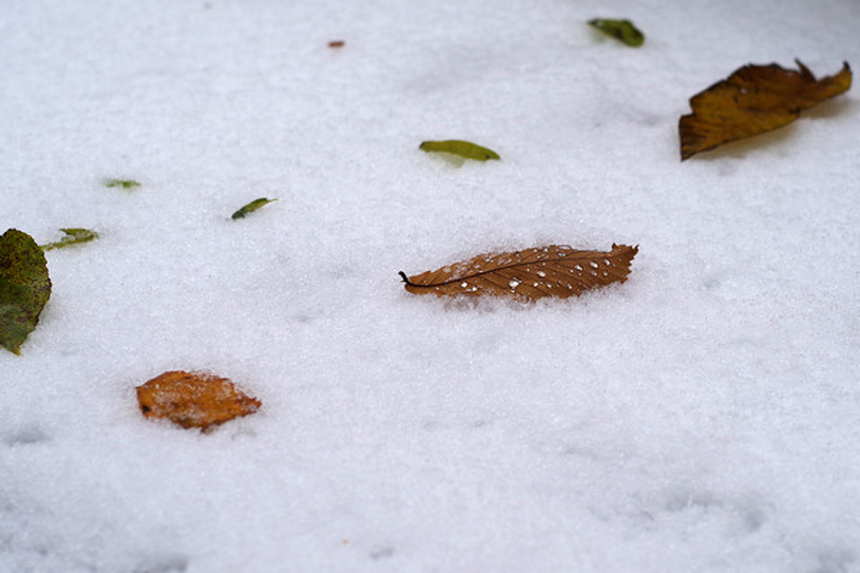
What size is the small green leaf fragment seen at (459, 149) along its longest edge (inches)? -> 1.3 in.
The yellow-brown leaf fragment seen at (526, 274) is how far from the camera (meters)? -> 0.407 m.
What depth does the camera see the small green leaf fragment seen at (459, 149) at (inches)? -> 18.6 in.
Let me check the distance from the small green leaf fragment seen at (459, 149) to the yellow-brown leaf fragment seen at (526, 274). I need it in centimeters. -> 8.4 cm.
